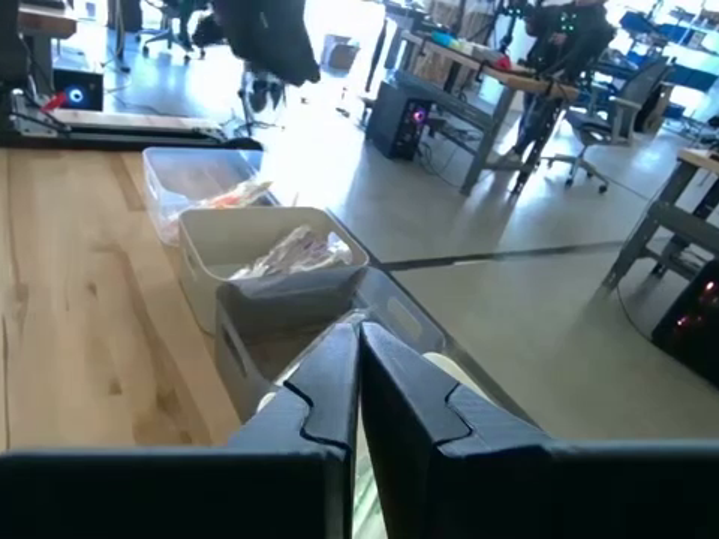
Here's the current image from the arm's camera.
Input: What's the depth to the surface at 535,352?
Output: 2.18 metres
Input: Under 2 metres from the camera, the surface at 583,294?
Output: no
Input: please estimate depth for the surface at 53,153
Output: 0.72 metres
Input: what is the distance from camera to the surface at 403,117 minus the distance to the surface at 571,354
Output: 1.42 metres
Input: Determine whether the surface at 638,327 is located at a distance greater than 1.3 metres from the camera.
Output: yes
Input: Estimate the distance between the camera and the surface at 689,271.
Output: 2.68 metres
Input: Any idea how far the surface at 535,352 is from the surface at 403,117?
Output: 2.17 metres
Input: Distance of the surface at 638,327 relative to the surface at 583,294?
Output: 0.31 metres
